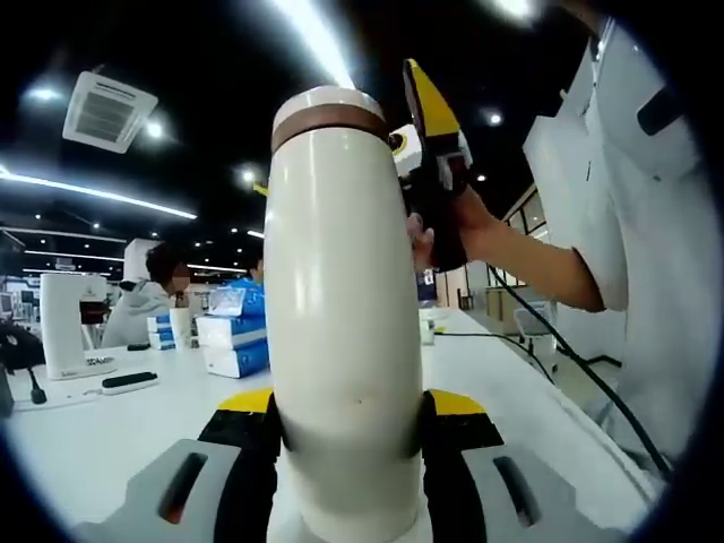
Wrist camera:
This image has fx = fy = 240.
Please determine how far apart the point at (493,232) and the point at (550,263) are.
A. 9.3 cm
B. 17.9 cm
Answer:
A
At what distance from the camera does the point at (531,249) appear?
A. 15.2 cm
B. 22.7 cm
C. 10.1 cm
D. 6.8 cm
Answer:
B
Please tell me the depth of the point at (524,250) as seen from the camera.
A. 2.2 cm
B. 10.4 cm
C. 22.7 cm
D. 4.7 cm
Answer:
C
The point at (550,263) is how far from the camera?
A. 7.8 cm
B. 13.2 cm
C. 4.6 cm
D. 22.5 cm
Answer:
D
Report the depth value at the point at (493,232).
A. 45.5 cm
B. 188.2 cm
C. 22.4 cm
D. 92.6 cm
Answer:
C
